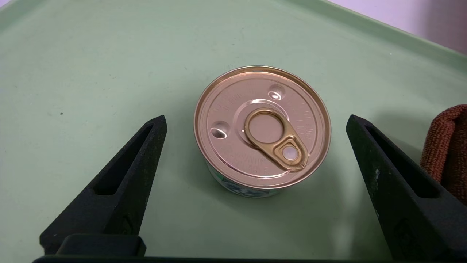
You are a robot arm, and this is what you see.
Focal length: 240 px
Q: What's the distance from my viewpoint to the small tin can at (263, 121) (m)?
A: 0.118 m.
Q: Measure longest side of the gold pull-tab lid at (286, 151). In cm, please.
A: That's around 3.5 cm.
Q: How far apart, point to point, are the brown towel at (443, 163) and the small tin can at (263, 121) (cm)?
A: approx 8.1 cm
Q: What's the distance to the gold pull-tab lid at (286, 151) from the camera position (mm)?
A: I'd estimate 111 mm.
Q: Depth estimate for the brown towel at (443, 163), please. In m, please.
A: The camera is 0.103 m from the brown towel at (443, 163).
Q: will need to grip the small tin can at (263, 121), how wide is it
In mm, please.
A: Probably around 66 mm.
